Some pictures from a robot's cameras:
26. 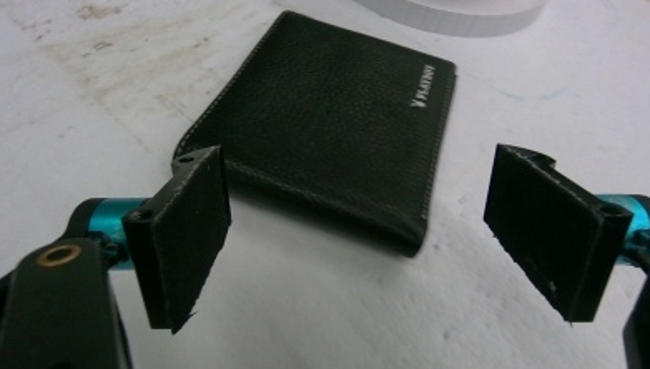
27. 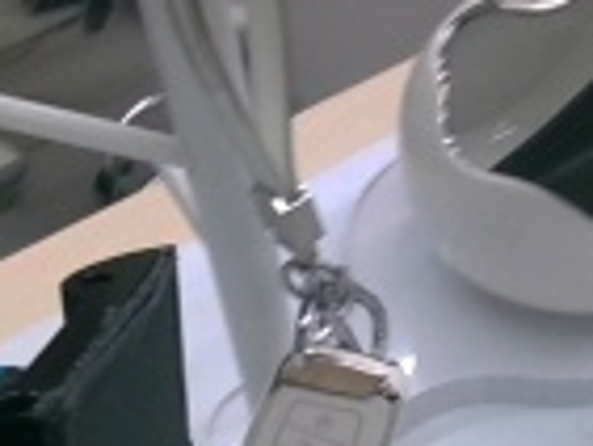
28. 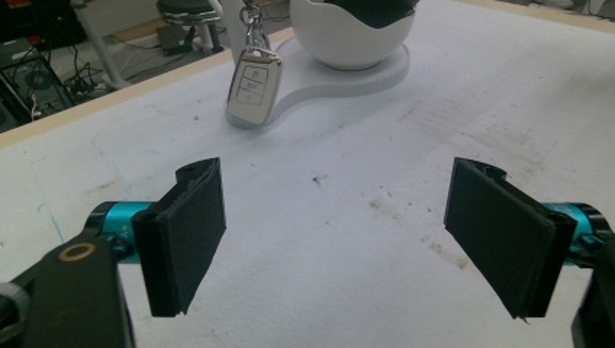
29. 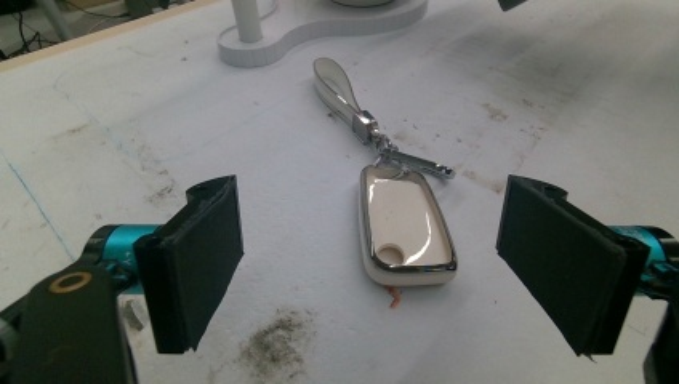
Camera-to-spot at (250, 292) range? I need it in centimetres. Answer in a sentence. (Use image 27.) The spot at (250, 292) has a depth from the camera of 26.0 centimeters.
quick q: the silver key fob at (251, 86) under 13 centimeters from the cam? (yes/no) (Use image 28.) no
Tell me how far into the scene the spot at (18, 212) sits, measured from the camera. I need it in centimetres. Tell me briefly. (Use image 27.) The camera depth at the spot at (18, 212) is 151.4 centimeters.
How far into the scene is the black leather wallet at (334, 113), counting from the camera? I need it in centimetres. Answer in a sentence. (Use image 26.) The picture puts the black leather wallet at (334, 113) at a depth of 15.3 centimeters.
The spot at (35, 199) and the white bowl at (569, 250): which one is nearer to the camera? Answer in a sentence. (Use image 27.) Between the spot at (35, 199) and the white bowl at (569, 250), the one that comes first in depth is the white bowl at (569, 250).
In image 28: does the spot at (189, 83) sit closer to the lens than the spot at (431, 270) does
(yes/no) no
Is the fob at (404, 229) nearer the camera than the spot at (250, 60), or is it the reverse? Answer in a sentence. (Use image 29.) From the camera's viewpoint, the closer of the fob at (404, 229) and the spot at (250, 60) is the fob at (404, 229).
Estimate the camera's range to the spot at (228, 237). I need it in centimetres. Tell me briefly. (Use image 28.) The depth of the spot at (228, 237) is 21.8 centimeters.
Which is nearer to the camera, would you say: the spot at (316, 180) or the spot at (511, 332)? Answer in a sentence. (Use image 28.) Comparing the spot at (316, 180) and the spot at (511, 332), the smaller distance from the camera belongs to the spot at (511, 332).
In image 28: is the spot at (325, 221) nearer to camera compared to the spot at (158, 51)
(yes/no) yes
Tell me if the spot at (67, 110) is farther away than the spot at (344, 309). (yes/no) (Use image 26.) yes
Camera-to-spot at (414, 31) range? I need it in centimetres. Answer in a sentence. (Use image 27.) From where the picture was taken, the spot at (414, 31) is about 190.8 centimeters away.
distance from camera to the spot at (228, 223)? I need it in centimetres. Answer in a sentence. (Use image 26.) The distance from the camera to the spot at (228, 223) is 10.7 centimeters.
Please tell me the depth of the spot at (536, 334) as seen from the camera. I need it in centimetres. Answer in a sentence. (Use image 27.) As far as I can tell, the spot at (536, 334) is 33.0 centimeters from the camera.
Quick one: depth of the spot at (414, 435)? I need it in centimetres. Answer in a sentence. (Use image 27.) The spot at (414, 435) lies at roughly 31.9 centimeters from the camera.
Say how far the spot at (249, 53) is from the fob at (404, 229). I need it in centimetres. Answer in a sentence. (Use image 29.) The distance of the spot at (249, 53) from the fob at (404, 229) is about 20.6 centimeters.
